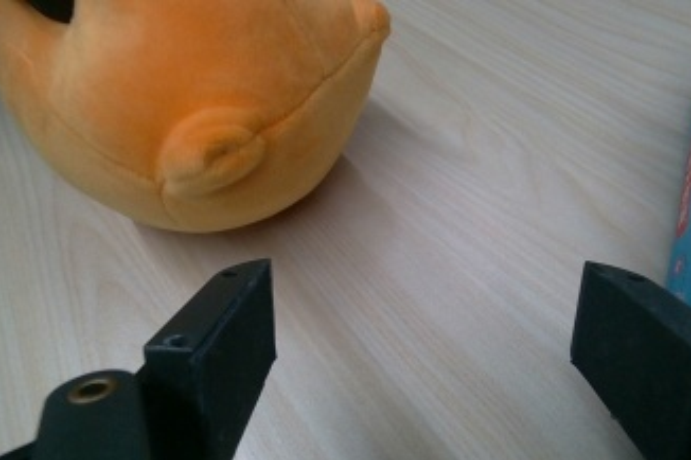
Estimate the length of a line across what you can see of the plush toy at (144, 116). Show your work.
True size ~ 11.5 cm
Endpoints: (13, 116), (357, 116)
Apparent size = 357 - 13 = 344 px
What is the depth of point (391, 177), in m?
0.21
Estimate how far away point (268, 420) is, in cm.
15.1
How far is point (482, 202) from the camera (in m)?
0.20
